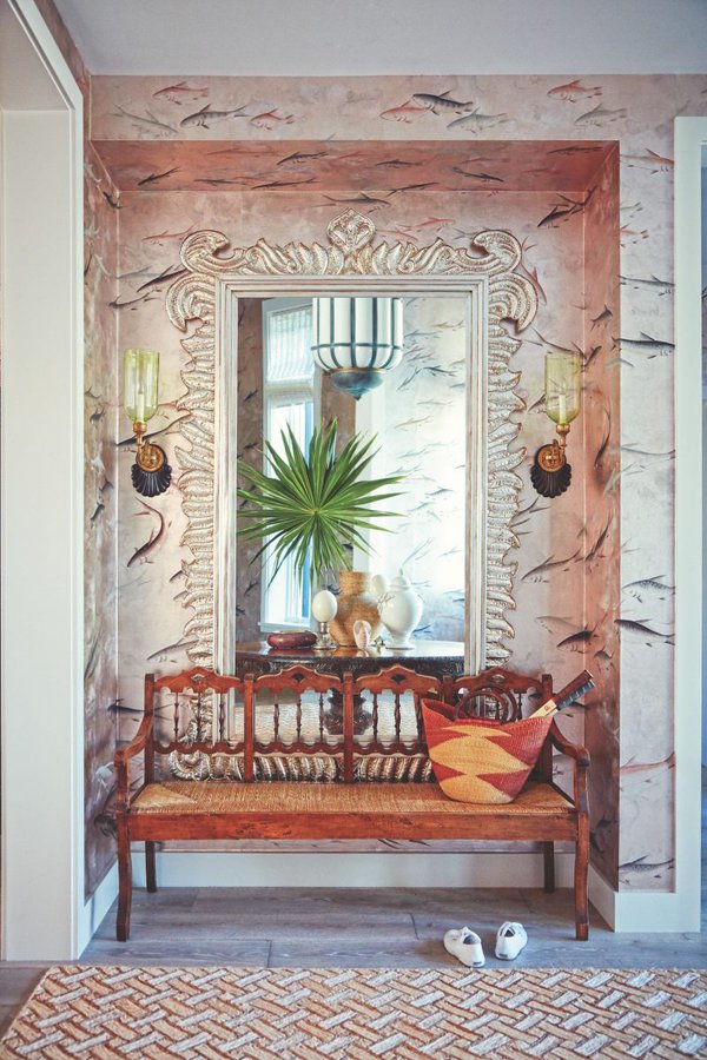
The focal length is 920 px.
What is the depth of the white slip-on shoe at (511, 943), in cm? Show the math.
Opposite edges: (510, 921), (510, 961)
True size across the line of sight ≈ 12.2 cm
Size in pixels = 961 − 921 = 40 px
Depth = focal length × true size / size in pixels = 920 × 12.2 / 40 = 280.6 cm
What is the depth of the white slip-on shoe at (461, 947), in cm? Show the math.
Opposite edges: (444, 947), (482, 947)
True size across the line of sight ≈ 11.8 cm
Size in pixels = 482 − 444 = 38 px
Depth = focal length × true size / size in pixels = 920 × 11.8 / 38 = 285.7 cm
